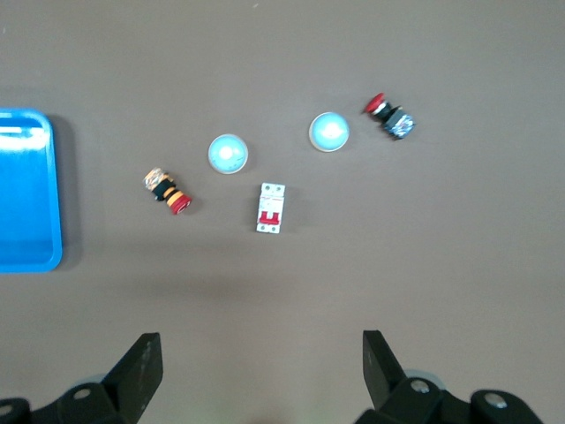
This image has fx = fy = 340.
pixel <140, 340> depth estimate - 0.138 m
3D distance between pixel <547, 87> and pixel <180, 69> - 0.620 m
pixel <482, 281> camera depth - 0.611 m
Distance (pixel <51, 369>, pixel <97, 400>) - 0.667 m
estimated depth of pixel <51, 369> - 0.610 m
